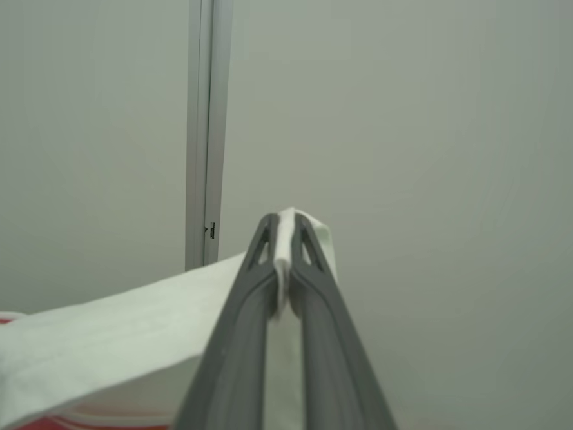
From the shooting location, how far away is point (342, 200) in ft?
1.920

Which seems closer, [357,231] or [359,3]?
[359,3]

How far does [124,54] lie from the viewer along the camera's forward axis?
1.757ft

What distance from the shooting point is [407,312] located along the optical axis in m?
0.638

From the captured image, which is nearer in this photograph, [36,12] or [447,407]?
[36,12]

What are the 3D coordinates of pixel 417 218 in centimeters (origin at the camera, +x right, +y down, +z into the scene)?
(24.0, 0.5, 58.1)

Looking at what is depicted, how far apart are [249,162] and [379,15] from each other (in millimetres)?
321

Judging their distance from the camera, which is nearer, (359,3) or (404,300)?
(359,3)

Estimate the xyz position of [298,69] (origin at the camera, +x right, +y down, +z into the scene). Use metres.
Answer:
(0.020, -0.246, 0.526)

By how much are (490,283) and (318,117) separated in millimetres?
455

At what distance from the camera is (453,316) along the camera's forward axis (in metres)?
0.628

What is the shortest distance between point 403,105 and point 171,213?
1.535 feet

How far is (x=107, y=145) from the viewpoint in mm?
586

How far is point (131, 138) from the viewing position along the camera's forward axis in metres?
0.579

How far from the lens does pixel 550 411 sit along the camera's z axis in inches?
26.22

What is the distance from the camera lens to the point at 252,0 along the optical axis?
501mm

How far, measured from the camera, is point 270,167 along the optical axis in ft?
1.902

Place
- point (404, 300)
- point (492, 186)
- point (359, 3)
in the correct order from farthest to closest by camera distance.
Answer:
1. point (404, 300)
2. point (492, 186)
3. point (359, 3)

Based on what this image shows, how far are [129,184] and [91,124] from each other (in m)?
0.126

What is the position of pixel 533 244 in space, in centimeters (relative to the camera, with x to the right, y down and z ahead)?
(45.4, 5.4, 57.1)

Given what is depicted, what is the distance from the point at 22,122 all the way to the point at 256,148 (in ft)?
1.478

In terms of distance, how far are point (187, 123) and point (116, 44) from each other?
17.6 cm

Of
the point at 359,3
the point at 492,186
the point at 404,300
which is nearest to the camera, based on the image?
the point at 359,3
